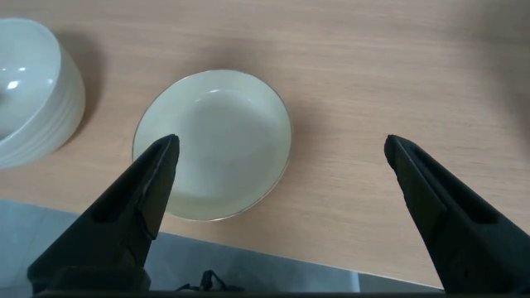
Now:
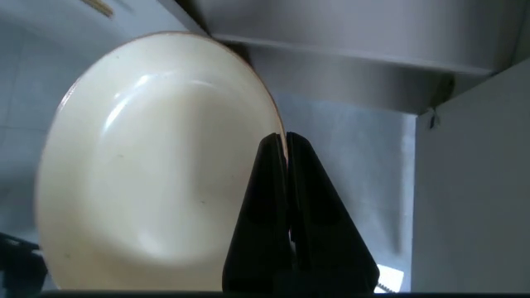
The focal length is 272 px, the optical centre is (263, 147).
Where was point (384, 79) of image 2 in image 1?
hidden
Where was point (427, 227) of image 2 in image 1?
out of view
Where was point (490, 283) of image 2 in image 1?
out of view
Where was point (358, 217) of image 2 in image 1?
out of view
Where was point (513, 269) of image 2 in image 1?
out of view
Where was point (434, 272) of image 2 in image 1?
out of view
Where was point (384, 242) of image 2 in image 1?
out of view
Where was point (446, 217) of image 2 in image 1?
out of view
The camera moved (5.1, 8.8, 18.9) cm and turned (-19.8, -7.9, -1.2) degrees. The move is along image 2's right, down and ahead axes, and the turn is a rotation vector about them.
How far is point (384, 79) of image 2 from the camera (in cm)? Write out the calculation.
In image 1: hidden, so can't triangulate
Depth ≈ 59.8 cm
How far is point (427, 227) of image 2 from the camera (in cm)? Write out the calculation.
In image 1: out of view, so can't triangulate
Depth ≈ 44.5 cm
